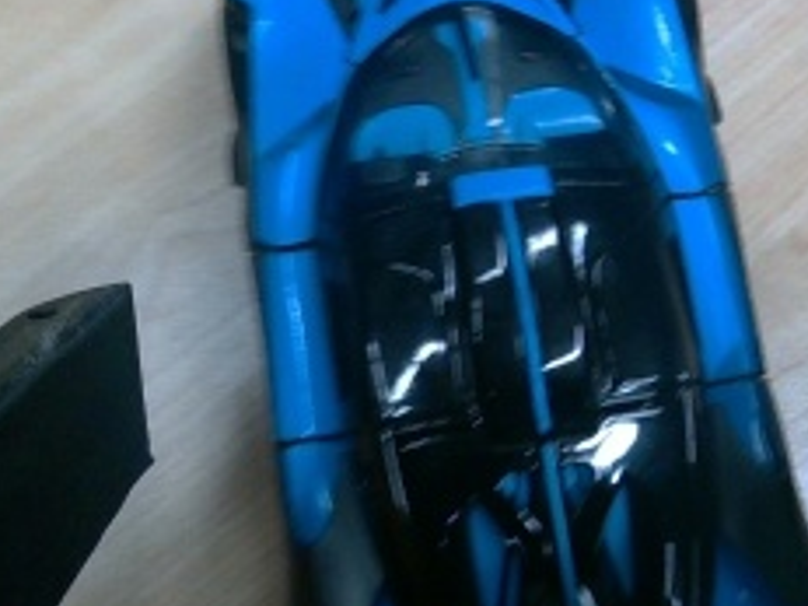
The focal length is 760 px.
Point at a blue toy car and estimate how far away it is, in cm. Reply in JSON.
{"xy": [557, 562], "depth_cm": 7.8}
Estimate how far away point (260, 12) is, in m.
0.11
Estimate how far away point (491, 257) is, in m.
0.09
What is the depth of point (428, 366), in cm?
8.9
